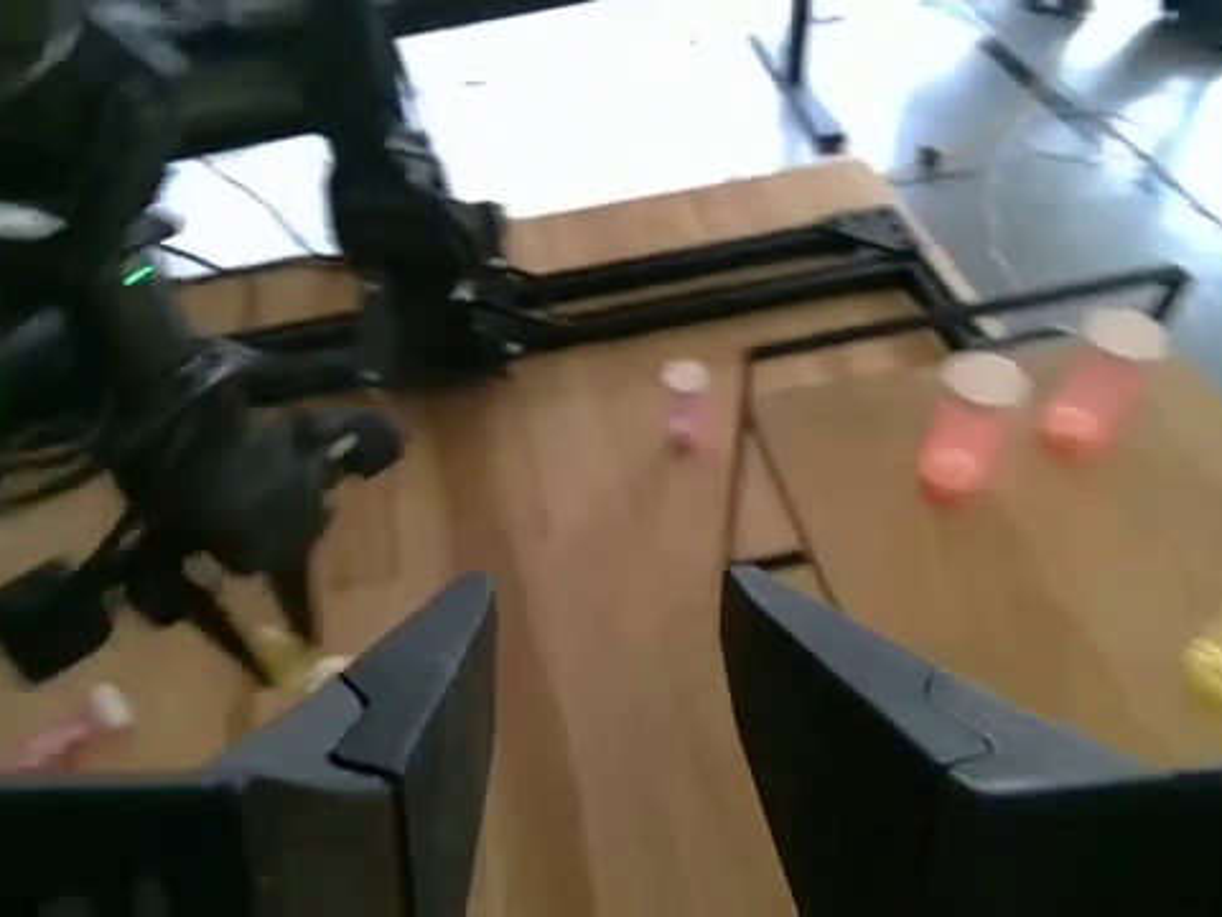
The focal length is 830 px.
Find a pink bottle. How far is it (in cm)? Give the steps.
Pixel: (1123, 334)
Edges: (1057, 453), (1139, 312)
Apparent size = √((1139 − 1057)² + (453 − 312)²) = 163 px
Actual size ≈ 6.2 cm
Distance = focal length × actual size / apparent size = 830 × 6.2 / 163 = 31.6 cm
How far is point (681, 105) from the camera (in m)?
2.476
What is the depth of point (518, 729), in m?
0.448
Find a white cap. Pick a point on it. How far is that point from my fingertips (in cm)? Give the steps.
Where the fingertips would meet: pixel (623, 599), depth ≈ 10.9 cm
White cap: pixel (981, 378), depth ≈ 29.9 cm
Ahead = object depth − fingertip depth = 29.9 − 10.9 = 19.0 cm
Right of the fingertips ≈ 14.9 cm
Down from the fingertips ≈ -4.8 cm
Straight-line distance = √(ahead² + right² + down²) = √(19.0² + 14.9² + (-4.8)²) = 24.6 cm
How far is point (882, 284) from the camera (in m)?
0.637
